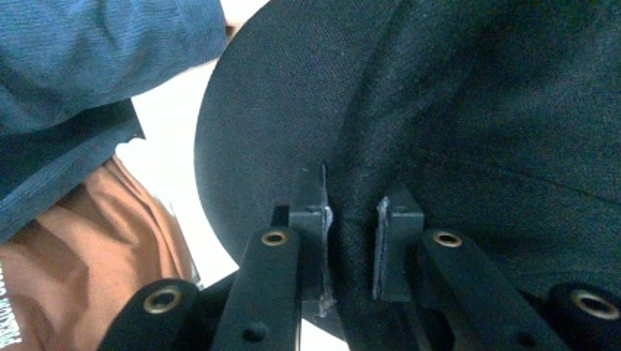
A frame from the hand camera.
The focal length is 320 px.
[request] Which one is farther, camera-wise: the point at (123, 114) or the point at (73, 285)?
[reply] the point at (123, 114)
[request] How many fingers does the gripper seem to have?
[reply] Two
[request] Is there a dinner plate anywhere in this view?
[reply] No, there isn't.
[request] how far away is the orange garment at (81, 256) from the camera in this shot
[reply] 15.4 inches
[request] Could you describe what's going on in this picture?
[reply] A black two-fingered gripper reaches in from the bottom, with its fingertips on either side of a fold in some dark fabric. To the left are more pieces of cloth, some blue and one a rusty orange. A bright white surface shows between them.
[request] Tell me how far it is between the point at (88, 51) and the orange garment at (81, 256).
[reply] 9.7 inches
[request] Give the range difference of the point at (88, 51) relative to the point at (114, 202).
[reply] -4.6 inches
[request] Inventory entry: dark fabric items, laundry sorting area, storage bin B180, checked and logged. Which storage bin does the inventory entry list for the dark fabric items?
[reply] Bin B180
